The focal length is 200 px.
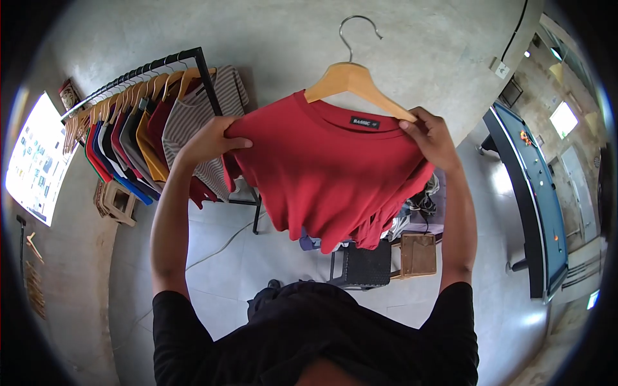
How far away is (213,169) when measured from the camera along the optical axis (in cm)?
85.9

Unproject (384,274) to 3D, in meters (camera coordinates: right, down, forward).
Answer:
(0.419, 0.476, 1.012)

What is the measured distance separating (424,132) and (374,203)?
10.87 inches

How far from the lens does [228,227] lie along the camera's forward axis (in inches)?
59.41

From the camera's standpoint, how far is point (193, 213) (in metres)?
1.502

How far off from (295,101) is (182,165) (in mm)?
215

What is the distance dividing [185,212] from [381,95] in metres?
0.384

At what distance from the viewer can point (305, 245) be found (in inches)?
38.25

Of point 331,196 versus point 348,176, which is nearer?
point 348,176

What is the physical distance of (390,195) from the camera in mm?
485

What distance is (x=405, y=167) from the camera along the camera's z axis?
393mm

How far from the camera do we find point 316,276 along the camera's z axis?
139.9 centimetres

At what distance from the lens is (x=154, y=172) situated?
663mm

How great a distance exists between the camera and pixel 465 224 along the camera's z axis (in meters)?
0.292

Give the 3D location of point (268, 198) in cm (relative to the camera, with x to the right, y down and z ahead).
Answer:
(-11.8, 1.8, 53.0)

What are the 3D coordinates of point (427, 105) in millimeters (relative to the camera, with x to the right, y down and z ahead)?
(619, -463, 848)

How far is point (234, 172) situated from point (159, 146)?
1.184 ft

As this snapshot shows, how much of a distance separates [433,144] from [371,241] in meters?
0.698

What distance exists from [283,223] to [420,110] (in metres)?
0.615
